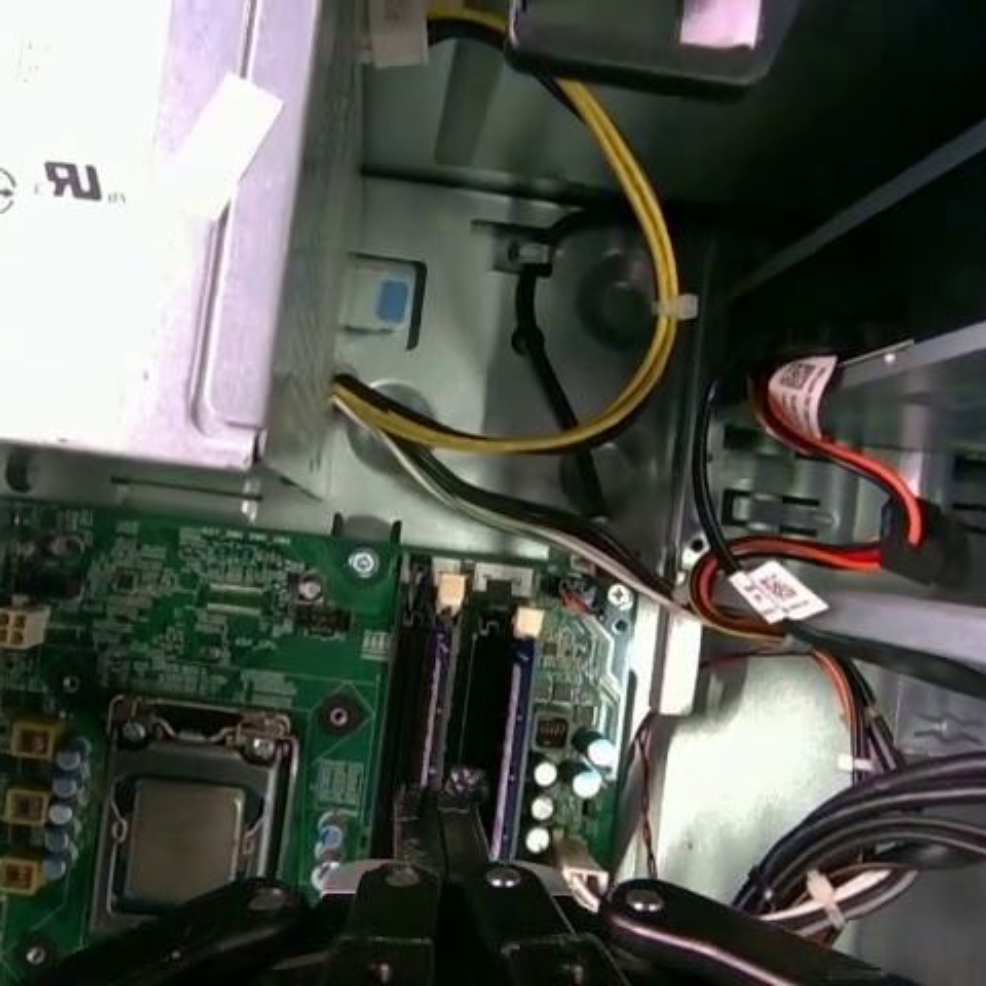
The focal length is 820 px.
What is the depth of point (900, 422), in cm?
20.4
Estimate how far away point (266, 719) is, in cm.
22.3
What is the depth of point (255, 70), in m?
0.09
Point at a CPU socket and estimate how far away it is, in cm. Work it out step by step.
Location: (198, 775)
Edges: (106, 813), (281, 831)
Size in pixels = √((281 − 106)² + (831 − 813)²) = 176 px
Actual size ≈ 4.8 cm
Depth = focal length × actual size ÷ size in pixels = 820 × 4.8 ÷ 176 = 22.4 cm
